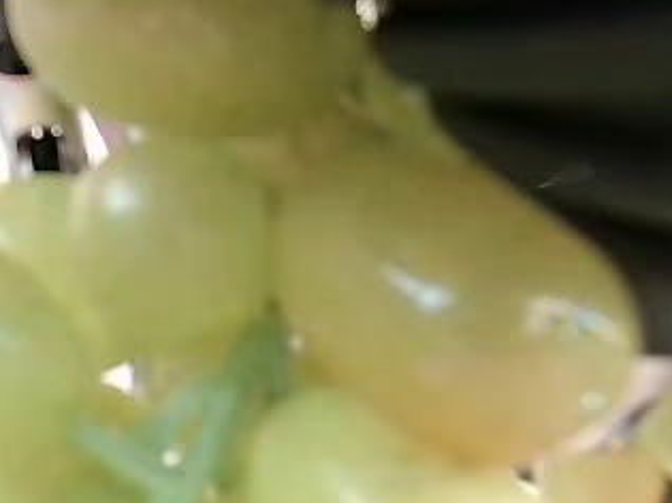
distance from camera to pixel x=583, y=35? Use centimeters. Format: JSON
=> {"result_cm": 5.4}
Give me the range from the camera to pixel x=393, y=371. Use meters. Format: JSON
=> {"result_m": 0.064}
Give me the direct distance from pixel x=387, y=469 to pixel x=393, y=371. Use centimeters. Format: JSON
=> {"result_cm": 1.1}
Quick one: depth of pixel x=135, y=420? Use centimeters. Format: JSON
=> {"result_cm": 7.3}
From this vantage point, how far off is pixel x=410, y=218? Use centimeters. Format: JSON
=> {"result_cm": 6.5}
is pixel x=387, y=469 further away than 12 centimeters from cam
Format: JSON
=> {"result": false}
